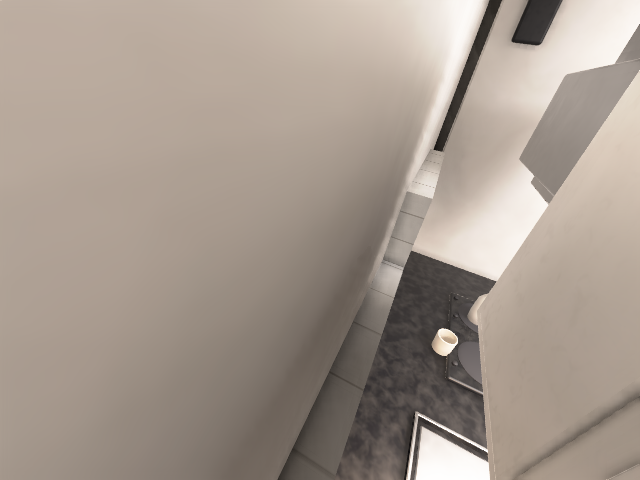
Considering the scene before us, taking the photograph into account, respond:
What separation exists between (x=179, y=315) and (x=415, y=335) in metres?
1.513

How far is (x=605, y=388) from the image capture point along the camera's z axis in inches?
11.10

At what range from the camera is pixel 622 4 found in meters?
1.188

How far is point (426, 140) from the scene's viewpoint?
2.747 feet

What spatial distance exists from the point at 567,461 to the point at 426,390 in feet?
3.142

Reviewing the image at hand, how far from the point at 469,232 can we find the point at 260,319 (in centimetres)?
206.4

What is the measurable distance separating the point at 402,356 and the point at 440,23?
1296mm

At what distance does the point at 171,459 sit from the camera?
0.313ft

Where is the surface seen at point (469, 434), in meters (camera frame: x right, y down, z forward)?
(0.578, 0.752, 1.030)

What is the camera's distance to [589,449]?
0.927 feet

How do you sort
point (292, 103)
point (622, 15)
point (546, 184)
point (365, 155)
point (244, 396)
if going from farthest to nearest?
point (622, 15)
point (546, 184)
point (365, 155)
point (244, 396)
point (292, 103)

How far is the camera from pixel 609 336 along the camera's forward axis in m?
0.301

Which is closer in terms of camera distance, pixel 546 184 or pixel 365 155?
pixel 365 155

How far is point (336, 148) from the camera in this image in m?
0.136

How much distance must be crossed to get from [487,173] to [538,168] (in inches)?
26.70

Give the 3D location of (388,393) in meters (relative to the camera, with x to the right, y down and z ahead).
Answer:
(0.287, 0.643, 1.116)

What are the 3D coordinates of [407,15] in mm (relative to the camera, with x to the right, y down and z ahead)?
(55, -140, 166)

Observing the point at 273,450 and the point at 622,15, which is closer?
the point at 273,450

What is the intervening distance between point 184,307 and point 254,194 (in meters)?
0.038

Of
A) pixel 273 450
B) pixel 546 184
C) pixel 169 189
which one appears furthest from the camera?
pixel 546 184

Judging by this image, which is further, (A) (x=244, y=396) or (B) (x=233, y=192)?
(A) (x=244, y=396)

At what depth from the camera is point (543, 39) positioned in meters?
1.325

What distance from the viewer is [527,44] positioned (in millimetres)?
1365
